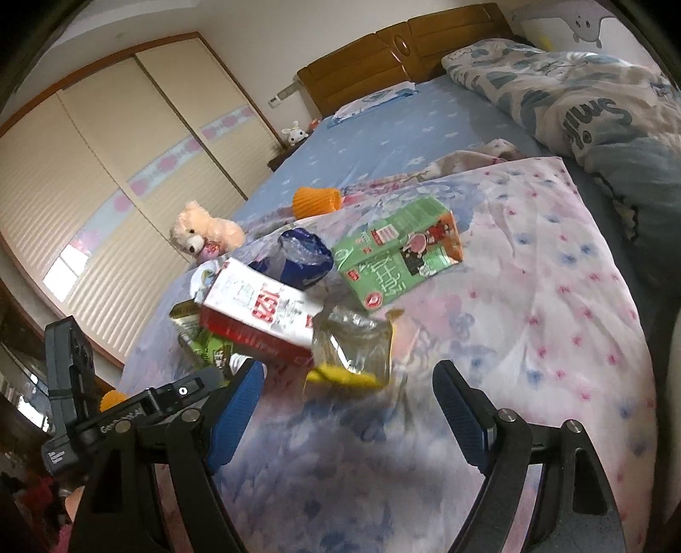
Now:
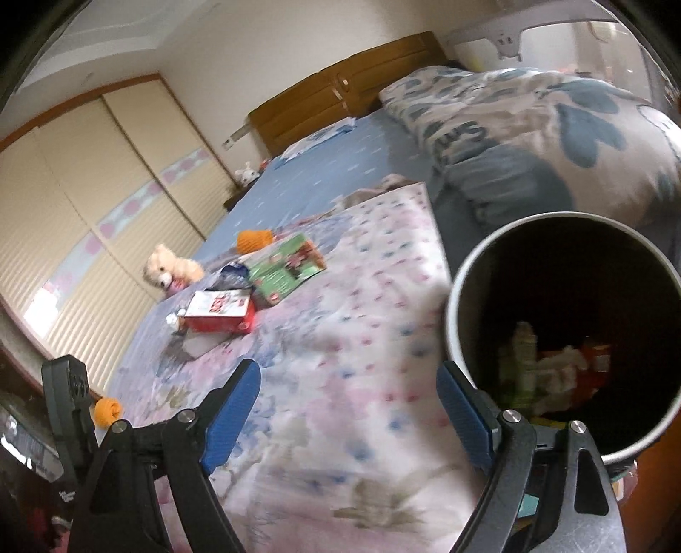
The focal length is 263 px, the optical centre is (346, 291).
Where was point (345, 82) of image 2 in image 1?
[404, 45]
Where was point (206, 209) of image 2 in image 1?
[249, 168]
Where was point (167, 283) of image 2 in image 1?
[197, 248]
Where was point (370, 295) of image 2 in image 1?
[563, 331]
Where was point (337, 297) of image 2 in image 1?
[501, 323]
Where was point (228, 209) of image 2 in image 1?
[273, 168]
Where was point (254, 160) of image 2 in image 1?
[302, 119]
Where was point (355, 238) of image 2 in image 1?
[498, 217]
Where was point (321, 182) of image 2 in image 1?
[390, 142]
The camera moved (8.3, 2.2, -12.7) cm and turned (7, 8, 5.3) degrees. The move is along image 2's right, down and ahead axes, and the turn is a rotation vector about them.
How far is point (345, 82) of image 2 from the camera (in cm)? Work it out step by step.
Same point in image 1: (404, 45)
Lens distortion: too large to triangulate
Depth ≈ 163.3 cm
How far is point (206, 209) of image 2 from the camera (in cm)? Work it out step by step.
Same point in image 1: (249, 168)
Lens distortion: too large to triangulate
Depth ≈ 206.1 cm
